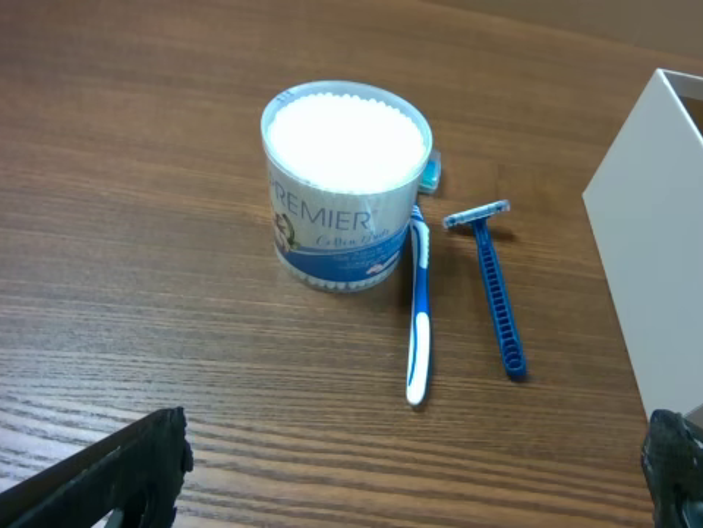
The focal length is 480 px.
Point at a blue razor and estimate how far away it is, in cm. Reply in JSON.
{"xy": [473, 217], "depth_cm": 29.7}
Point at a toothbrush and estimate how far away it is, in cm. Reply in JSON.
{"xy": [419, 351], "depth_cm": 23.3}
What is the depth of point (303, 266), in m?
0.247
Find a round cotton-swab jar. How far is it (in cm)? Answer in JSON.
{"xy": [347, 138], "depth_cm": 22.0}
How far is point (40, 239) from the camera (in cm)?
24.7
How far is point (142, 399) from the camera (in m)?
0.205
